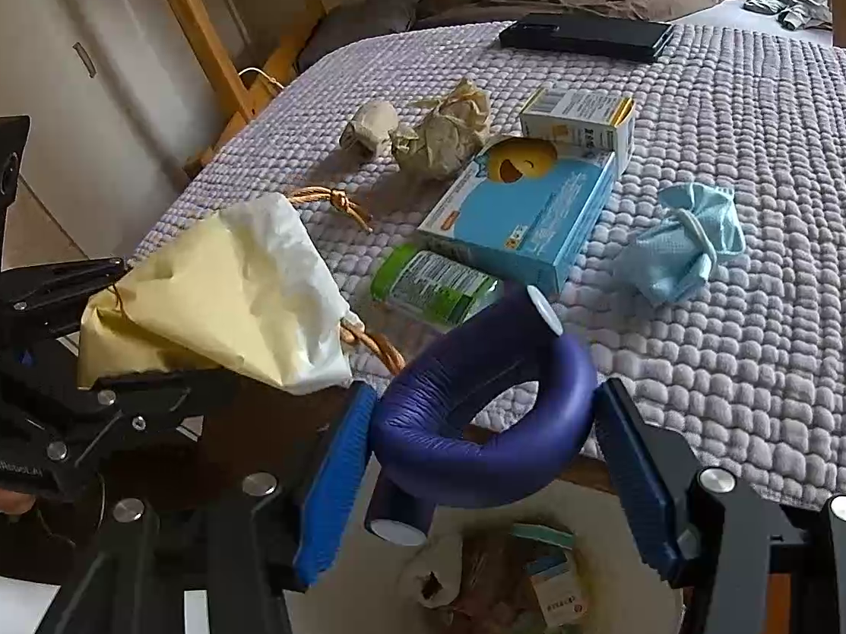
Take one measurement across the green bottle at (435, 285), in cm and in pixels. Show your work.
True size ≈ 3.1 cm
Opposite edges: (421, 321), (447, 258)
Size in pixels = √((447 − 421)² + (321 − 258)²) = 68 px
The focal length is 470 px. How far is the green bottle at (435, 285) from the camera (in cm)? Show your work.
Depth = focal length × true size ÷ size in pixels = 470 × 3.1 ÷ 68 = 21.4 cm
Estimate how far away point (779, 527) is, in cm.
6.5
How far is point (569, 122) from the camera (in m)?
0.225
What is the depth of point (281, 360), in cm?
17.3
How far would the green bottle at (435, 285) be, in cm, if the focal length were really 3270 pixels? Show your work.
Depth = focal length × true size ÷ size in pixels = 3270 × 3.1 ÷ 68 = 149.1 cm
